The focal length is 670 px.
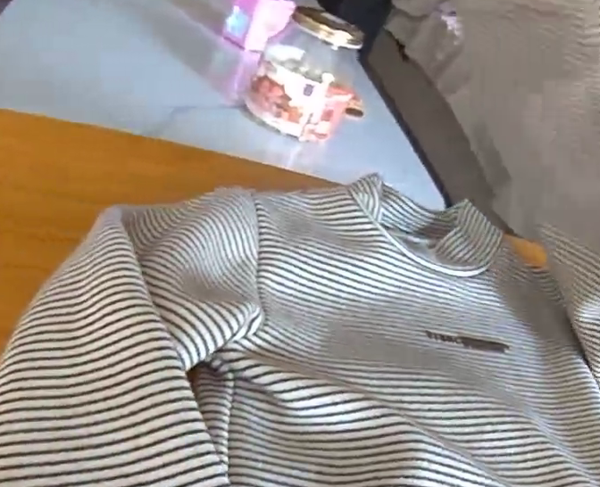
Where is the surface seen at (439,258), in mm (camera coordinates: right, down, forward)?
(82, 7, 391)

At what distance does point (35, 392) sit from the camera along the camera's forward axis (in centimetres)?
19.6

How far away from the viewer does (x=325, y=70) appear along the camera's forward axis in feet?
2.51

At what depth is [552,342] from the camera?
0.38 metres

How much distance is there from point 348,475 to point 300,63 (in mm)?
600

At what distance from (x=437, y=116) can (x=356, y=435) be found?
1.72 metres

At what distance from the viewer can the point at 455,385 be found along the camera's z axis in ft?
1.00

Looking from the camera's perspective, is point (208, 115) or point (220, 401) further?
point (208, 115)

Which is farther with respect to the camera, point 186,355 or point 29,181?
point 29,181

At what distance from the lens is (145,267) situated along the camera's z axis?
0.27m

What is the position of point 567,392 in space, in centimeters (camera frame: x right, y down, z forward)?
(14.8, 7.8, 34.2)

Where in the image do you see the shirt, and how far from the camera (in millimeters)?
[361,423], 252 millimeters

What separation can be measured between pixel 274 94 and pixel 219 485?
629 millimetres

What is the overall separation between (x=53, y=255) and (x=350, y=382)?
14.8cm

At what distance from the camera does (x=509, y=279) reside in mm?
410

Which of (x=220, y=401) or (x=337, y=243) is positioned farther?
(x=337, y=243)

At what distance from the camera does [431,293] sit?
1.206 ft

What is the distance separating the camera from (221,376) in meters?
0.25

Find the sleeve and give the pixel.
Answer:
(566, 137)
